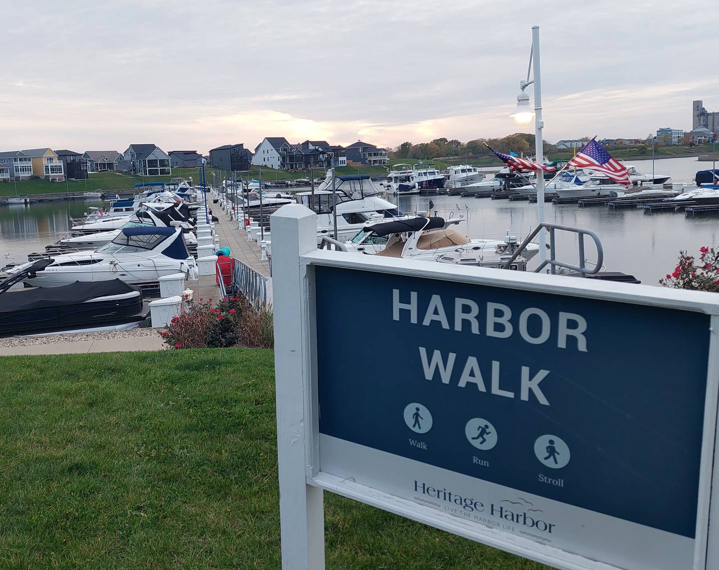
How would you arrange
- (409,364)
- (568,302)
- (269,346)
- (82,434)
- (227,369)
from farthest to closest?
(269,346) → (227,369) → (82,434) → (409,364) → (568,302)

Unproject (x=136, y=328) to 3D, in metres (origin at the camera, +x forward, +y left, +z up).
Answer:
(13.20, 4.43, -0.87)

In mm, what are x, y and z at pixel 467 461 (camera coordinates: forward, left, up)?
(2188, -355, -580)

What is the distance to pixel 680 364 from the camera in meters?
1.77

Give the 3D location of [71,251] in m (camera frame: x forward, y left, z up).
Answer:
(29.84, 12.93, 1.49)

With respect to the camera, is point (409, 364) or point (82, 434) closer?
point (409, 364)

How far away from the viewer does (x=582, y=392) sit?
6.33 feet

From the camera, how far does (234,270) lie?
16.5m

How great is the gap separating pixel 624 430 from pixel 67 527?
10.2ft

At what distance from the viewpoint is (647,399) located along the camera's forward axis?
5.99 ft

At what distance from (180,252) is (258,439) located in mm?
18581

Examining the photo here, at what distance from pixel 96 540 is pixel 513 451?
8.41 feet

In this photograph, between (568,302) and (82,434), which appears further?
(82,434)

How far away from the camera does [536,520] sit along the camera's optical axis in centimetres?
206

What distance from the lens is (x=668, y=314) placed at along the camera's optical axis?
1.78 meters

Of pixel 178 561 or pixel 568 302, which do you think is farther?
pixel 178 561

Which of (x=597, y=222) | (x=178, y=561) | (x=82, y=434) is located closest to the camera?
(x=178, y=561)

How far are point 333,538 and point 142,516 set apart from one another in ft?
3.62

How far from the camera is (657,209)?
5622cm

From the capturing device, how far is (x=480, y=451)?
2160mm

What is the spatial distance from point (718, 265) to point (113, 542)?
24.8 feet

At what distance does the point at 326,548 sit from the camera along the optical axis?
3.51m

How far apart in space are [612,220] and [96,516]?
5345 centimetres
